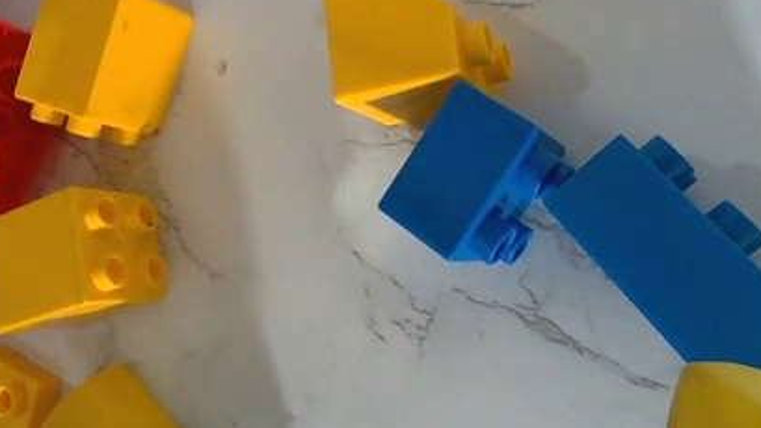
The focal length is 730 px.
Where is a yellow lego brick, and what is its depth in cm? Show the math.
Location: (73, 254)
Edges: (56, 194), (81, 312)
Span in the image = √((81 - 56)² + (312 - 194)²) = 121 px
Physical span ≈ 3.2 cm
Distance = focal length · physical span / span in the image = 730 · 3.2 / 121 = 19.3 cm
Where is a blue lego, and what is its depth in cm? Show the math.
Location: (482, 160)
Edges: (435, 250), (521, 117)
Span in the image = √((521 - 435)² + (250 - 117)²) = 158 px
Physical span ≈ 3.1 cm
Distance = focal length · physical span / span in the image = 730 · 3.1 / 158 = 14.3 cm
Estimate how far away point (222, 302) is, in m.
0.203
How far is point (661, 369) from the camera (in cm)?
14.9
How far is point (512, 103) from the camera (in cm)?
17.3
